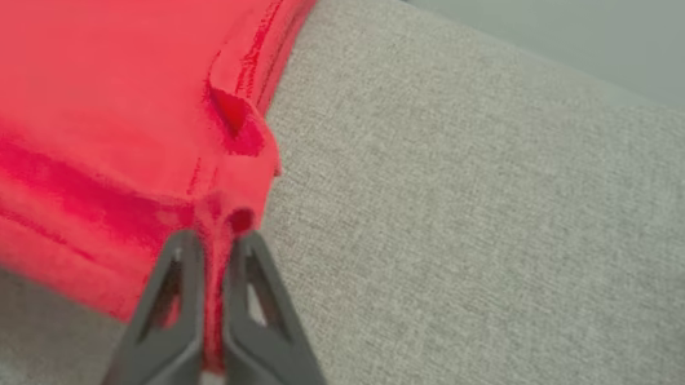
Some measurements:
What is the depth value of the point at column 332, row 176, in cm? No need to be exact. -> 23
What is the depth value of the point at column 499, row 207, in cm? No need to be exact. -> 24
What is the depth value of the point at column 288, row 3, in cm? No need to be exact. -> 27
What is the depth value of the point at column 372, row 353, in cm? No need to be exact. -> 19
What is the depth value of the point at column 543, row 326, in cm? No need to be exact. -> 22
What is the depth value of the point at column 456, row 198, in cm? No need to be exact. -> 24
